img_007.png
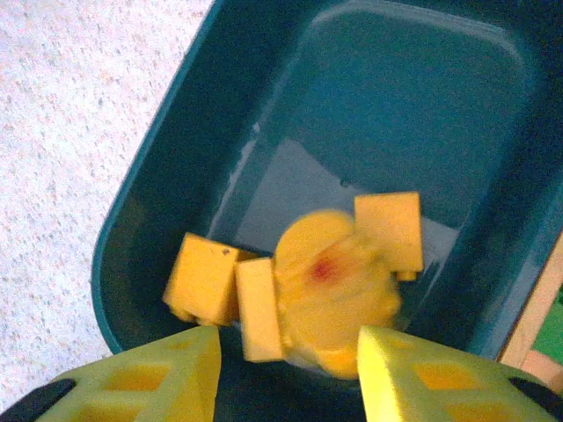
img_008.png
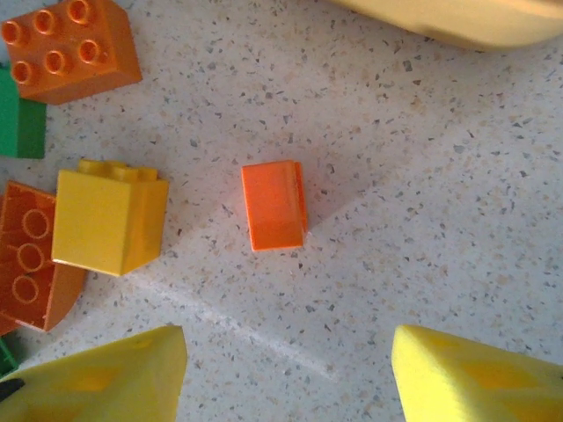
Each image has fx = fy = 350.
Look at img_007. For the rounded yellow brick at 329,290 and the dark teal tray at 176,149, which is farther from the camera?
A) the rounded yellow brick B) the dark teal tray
B

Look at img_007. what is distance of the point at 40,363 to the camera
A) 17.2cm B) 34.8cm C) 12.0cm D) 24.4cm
D

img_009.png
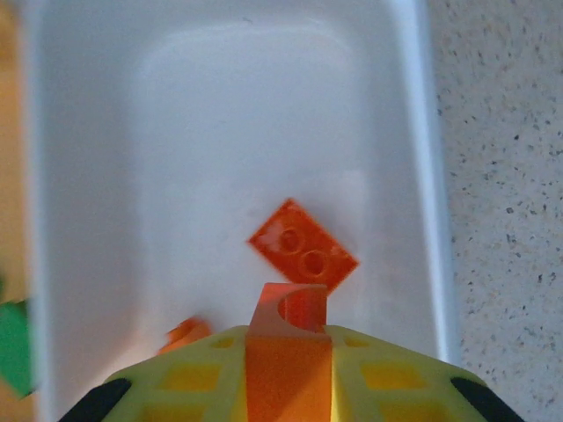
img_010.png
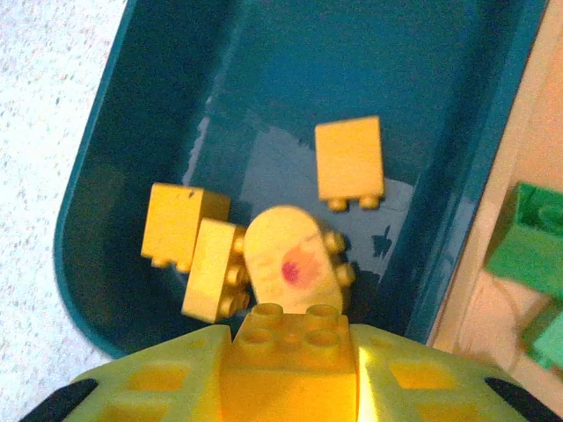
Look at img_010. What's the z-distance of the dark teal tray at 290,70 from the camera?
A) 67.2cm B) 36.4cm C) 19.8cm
C

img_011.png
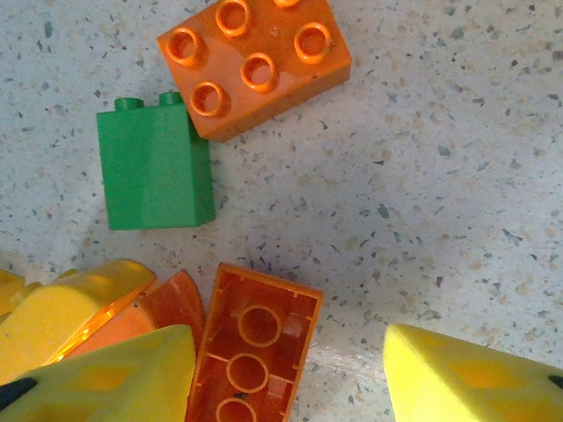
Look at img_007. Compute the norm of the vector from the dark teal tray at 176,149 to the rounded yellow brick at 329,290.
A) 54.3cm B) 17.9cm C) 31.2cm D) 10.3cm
D

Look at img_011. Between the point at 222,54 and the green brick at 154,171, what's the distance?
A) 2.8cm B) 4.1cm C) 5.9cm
B

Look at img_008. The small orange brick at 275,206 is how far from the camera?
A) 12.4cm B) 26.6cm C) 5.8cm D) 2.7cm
A

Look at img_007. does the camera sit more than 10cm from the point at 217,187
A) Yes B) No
A

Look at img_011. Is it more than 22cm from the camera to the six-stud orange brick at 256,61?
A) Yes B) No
B

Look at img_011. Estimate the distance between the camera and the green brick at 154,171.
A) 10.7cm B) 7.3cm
A

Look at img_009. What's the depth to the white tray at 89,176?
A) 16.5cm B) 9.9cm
A

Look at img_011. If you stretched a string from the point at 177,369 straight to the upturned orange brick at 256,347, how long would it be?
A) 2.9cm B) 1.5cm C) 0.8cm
A

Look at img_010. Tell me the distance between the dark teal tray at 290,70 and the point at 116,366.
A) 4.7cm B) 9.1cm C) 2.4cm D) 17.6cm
D

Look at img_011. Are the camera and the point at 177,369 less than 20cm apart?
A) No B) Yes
B

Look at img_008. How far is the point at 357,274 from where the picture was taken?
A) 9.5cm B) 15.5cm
B

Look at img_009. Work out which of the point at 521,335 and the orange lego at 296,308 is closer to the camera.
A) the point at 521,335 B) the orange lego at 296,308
B

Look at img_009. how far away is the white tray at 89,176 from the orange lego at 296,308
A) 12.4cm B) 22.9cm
A

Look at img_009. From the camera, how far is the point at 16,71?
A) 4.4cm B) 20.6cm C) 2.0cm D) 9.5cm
B

